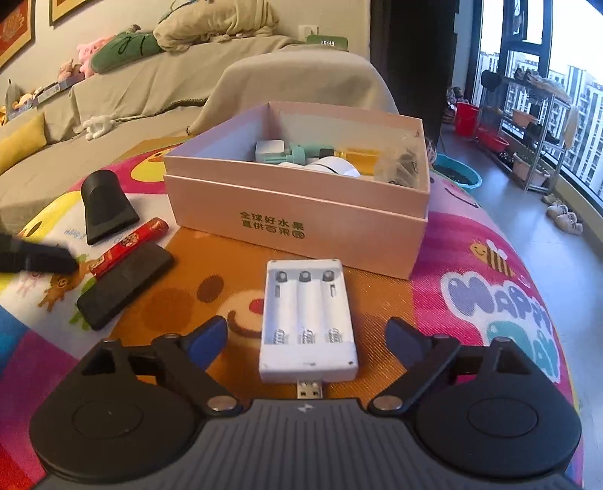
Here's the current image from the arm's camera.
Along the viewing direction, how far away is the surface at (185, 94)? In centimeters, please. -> about 90.4 centimeters
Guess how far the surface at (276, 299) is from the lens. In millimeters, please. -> about 164 millimeters
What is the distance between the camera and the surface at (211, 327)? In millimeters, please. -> about 109 millimeters
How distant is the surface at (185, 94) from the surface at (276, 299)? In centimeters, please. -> about 109.3 centimeters
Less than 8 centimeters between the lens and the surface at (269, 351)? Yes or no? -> no
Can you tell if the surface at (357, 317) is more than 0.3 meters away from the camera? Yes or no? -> no
